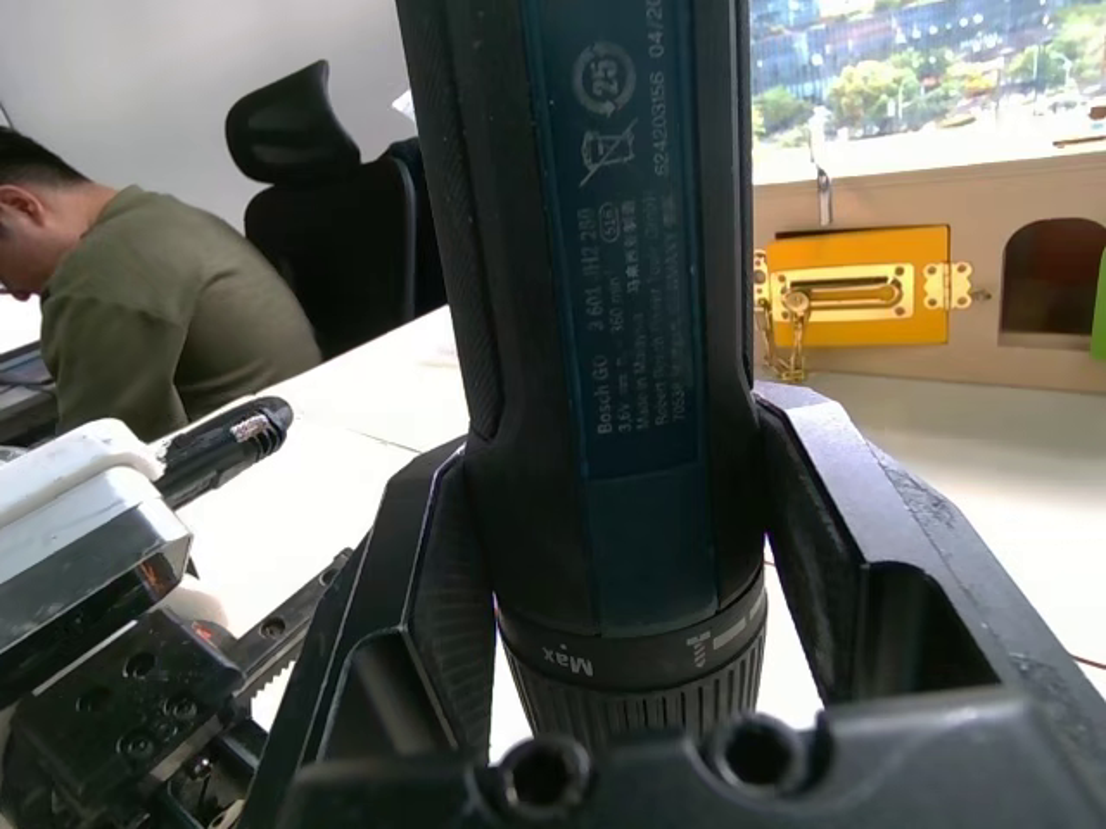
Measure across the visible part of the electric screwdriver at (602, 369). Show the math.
Physical size ≈ 3.1 cm
Endpoints: (464, 374), (749, 364)
Size in pixels = √((749 - 464)² + (374 - 364)²) = 285 px
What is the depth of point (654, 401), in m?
0.069
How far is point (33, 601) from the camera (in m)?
0.099
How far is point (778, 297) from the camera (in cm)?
31.8
